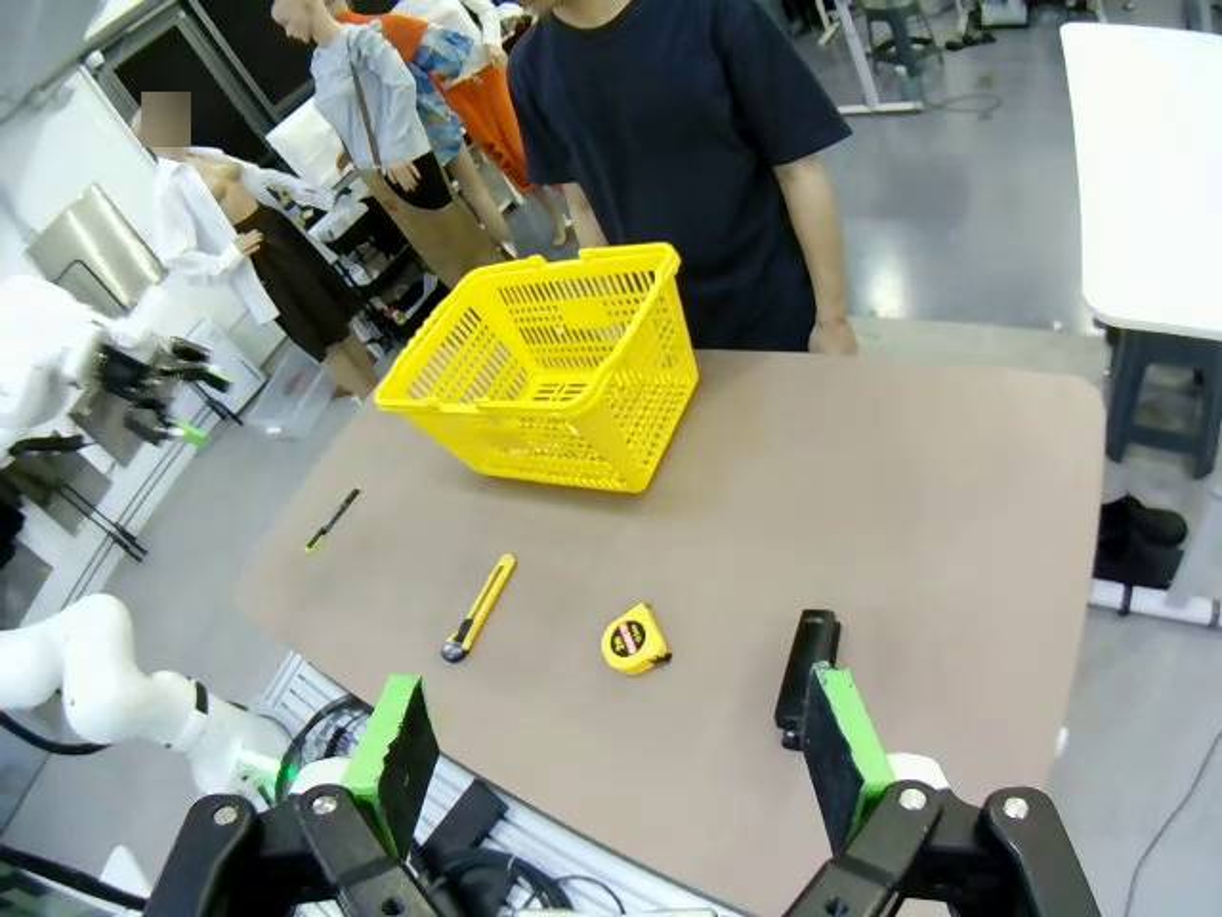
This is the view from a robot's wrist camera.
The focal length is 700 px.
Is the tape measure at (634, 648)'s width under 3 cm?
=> no
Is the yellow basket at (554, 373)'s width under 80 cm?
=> yes
